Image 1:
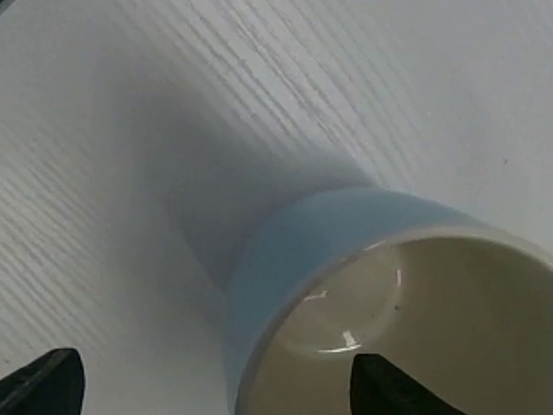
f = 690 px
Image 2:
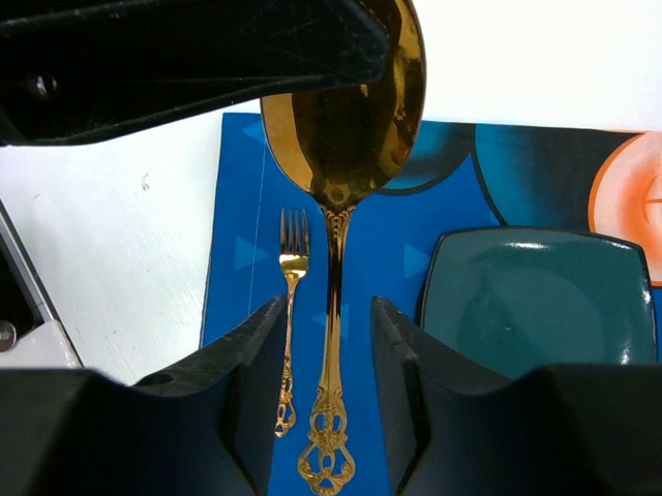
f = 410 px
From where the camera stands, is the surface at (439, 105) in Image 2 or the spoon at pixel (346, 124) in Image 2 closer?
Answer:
spoon at pixel (346, 124) in Image 2
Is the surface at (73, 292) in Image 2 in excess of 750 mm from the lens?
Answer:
Nope
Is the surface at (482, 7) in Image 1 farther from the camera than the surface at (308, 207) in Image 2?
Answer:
Nope
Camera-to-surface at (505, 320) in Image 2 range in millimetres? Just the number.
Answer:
340
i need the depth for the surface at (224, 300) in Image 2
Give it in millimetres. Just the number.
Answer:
376
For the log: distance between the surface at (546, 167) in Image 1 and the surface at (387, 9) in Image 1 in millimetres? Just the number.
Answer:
77
